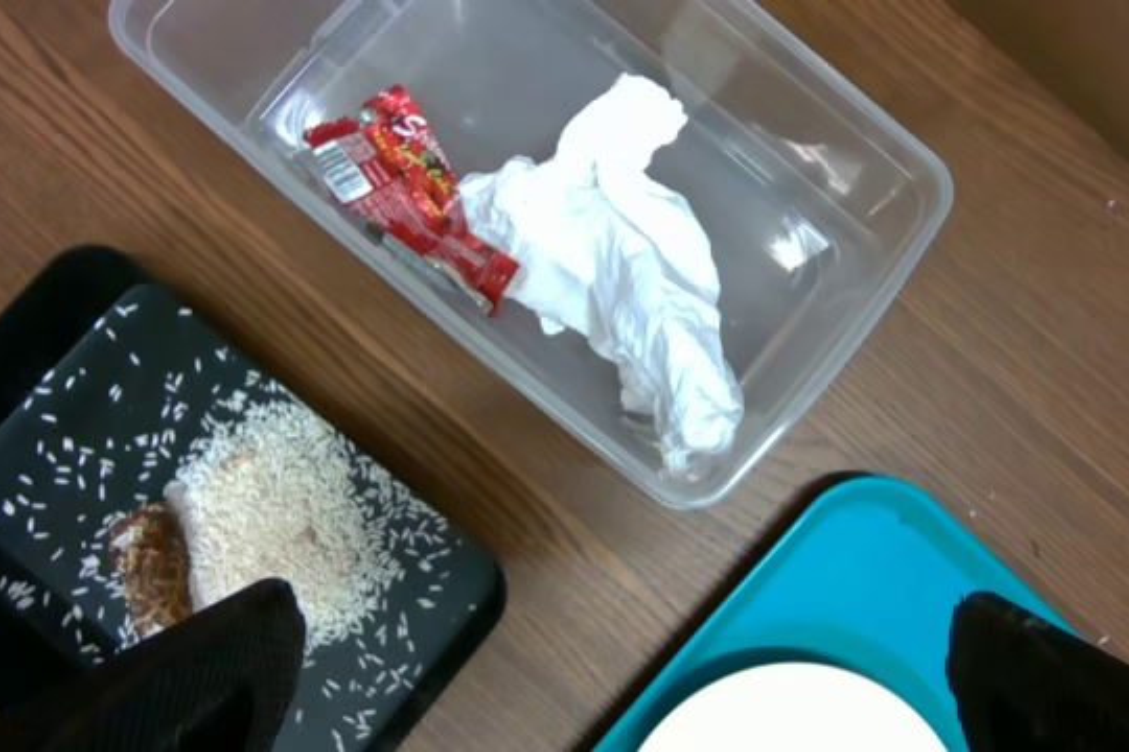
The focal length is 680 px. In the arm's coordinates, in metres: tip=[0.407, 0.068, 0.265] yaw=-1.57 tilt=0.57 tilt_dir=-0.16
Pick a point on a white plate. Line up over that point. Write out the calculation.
White plate: at (782, 707)
Going straight down, the gripper lands at: (575, 496)
Gap right in the image: about 0.111 m
Gap up in the image: about -0.111 m
Image right, in the arm's axes = (cos(yaw), sin(yaw)) = (cos(-1.57), sin(-1.57)) = (0.001, -1.000)
Image up, in the arm's axes = (-sin(yaw), cos(yaw)) = (1.000, 0.001)
Move = gap right * image right + gap up * image up = 0.111 * (0.001, -1.000) + (-0.111) * (1.000, 0.001) = (-0.111, -0.111) m
Target = tip + move = (0.407, 0.068) + (-0.111, -0.111) = (0.296, -0.043) m
Distance to move = sqrt((-0.111)^2 + (-0.111)^2) = 0.157 m
Already lined up (within 0.02 m)? 0.157 >= 0.02, so no
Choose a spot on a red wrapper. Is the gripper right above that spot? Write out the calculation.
Red wrapper: at (387, 176)
Going straight down, the gripper lands at: (575, 496)
Gap right in the image: about -0.100 m
Gap up in the image: about 0.163 m
Image right, in the arm's axes = (cos(yaw), sin(yaw)) = (cos(-1.57), sin(-1.57)) = (0.001, -1.000)
Image up, in the arm's axes = (-sin(yaw), cos(yaw)) = (1.000, 0.001)
Move = gap right * image right + gap up * image up = -0.100 * (0.001, -1.000) + 0.163 * (1.000, 0.001) = (0.163, 0.100) m
Target = tip + move = (0.407, 0.068) + (0.163, 0.100) = (0.570, 0.168) m
Distance to move = sqrt(0.163^2 + 0.100^2) = 0.191 m
Lined up (within 0.02 m)? 0.191 >= 0.02, so no
